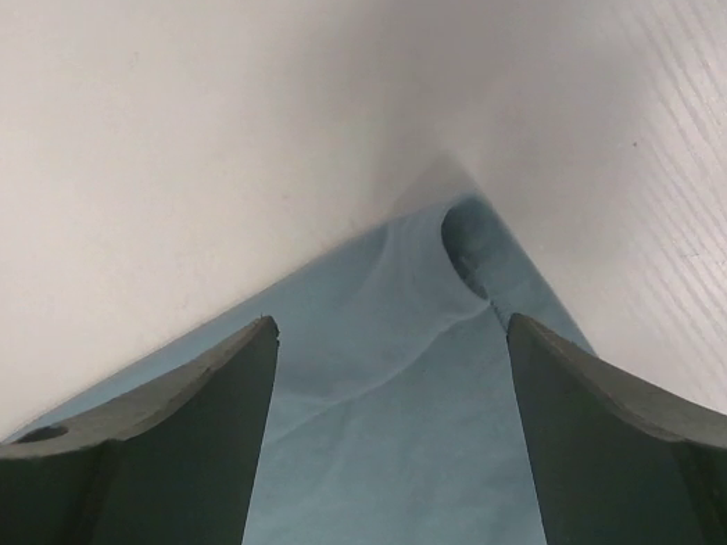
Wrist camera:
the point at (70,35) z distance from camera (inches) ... 9.0
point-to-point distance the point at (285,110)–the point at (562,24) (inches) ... 4.1
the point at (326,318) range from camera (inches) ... 9.3
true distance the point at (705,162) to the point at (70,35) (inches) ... 9.7
